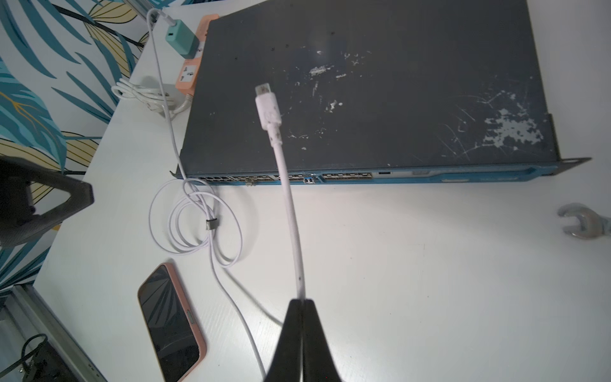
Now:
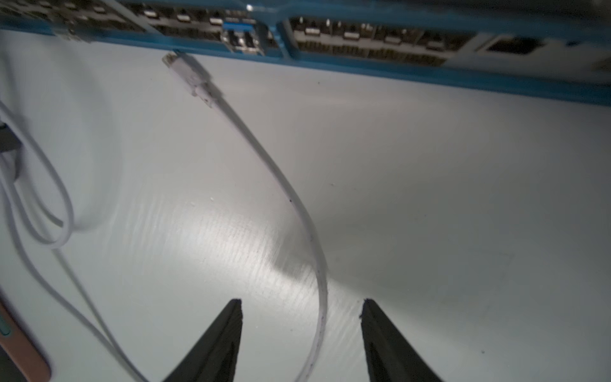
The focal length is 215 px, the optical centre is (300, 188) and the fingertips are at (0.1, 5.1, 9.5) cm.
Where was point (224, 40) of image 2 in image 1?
[302, 180]
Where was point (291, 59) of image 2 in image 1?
[324, 182]
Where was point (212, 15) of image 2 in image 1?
[299, 175]
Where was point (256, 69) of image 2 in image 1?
[312, 187]
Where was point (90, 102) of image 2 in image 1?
[248, 206]
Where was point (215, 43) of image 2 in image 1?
[299, 181]
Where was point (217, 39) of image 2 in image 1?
[299, 179]
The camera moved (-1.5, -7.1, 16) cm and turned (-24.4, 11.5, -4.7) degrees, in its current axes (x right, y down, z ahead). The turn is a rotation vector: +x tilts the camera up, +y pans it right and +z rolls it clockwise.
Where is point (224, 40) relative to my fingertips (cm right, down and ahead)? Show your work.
In image 1: (302, 180)
Lens distortion: small, but non-square pixels can throw off triangulation
Depth ≈ 8.0 cm
Right of the camera ≈ -2.8 cm
Down from the camera ≈ -5.1 cm
Offset = (right, down, depth) - fingertips = (-2.8, -5.1, 8.0) - (0.1, 5.1, 9.5) = (-2.9, -10.2, -1.5) cm
Between the fingers? no
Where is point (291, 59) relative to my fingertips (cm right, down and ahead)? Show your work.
In image 1: (324, 182)
Lens distortion: small, but non-square pixels can throw off triangulation
Depth ≈ 9.8 cm
Right of the camera ≈ -0.4 cm
Down from the camera ≈ -5.5 cm
Offset = (right, down, depth) - fingertips = (-0.4, -5.5, 9.8) - (0.1, 5.1, 9.5) = (-0.5, -10.6, 0.3) cm
Between the fingers? no
